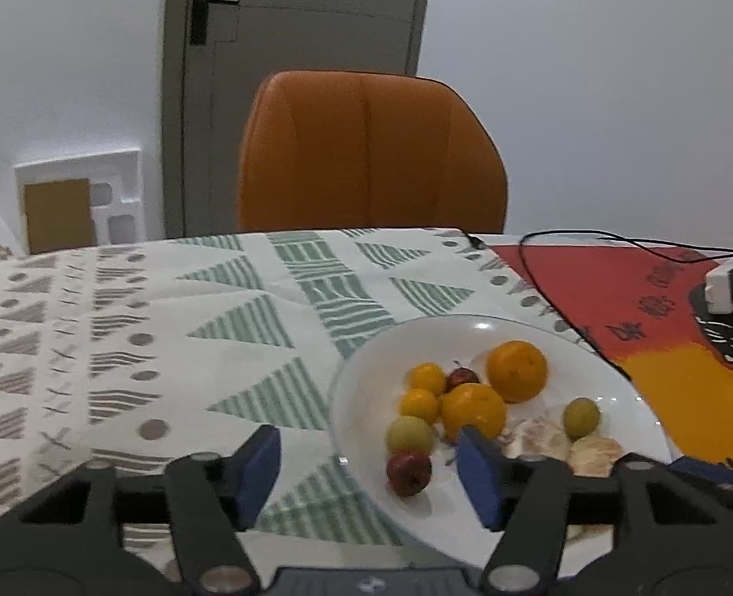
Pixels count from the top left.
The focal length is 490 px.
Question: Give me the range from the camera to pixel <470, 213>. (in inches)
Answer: Approx. 32.7 in

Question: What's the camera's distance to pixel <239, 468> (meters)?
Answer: Approx. 0.095 m

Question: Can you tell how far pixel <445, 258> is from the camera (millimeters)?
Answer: Approx. 507 mm

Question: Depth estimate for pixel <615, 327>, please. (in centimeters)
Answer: Approx. 44.6 cm

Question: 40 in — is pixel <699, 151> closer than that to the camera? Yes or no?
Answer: Yes

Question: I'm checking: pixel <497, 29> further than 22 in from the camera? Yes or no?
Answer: Yes

